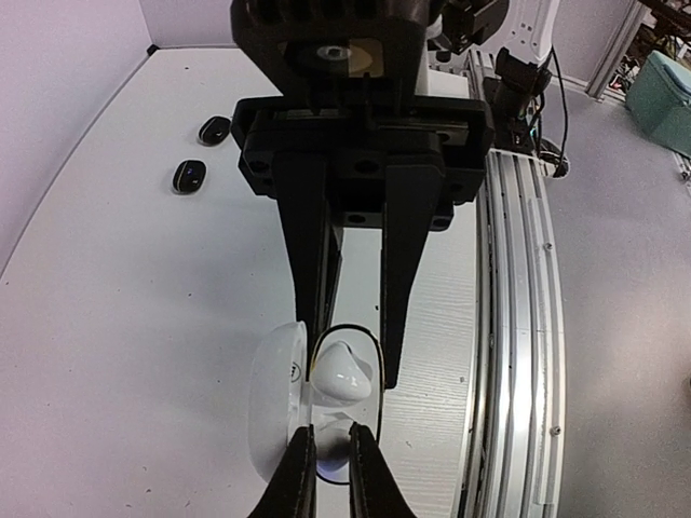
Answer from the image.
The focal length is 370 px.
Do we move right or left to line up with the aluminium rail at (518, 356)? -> right
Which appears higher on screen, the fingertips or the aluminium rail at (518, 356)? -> the aluminium rail at (518, 356)
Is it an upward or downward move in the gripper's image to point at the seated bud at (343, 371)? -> up
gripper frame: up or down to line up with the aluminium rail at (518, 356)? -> down
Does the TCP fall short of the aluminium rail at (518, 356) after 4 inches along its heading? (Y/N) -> Y
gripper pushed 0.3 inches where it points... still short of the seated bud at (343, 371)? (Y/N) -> Y
